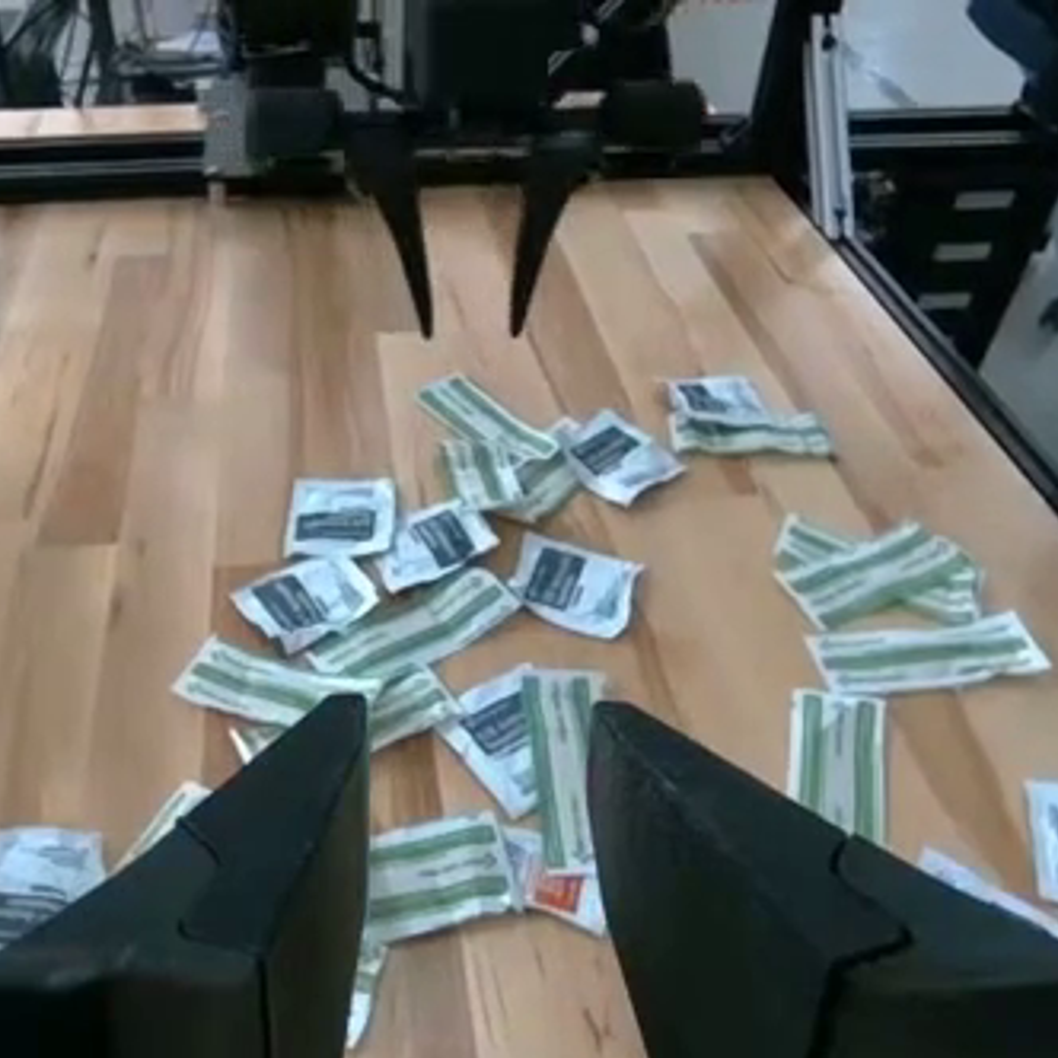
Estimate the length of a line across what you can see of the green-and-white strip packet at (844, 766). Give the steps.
Real size ≈ 3.5 cm
Endpoints: (791, 766), (884, 766)
Size in pixels = 884 - 791 = 93 px
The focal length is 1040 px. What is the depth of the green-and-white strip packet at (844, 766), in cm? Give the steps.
Depth = focal length * real size / size in pixels = 1040 * 3.5 / 93 = 39.1 cm
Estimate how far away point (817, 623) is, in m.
0.438
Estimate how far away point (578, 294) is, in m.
0.644
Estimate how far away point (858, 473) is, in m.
0.513
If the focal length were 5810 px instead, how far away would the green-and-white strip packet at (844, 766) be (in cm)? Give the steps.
Depth = focal length * real size / size in pixels = 5810 * 3.5 / 93 = 218.7 cm
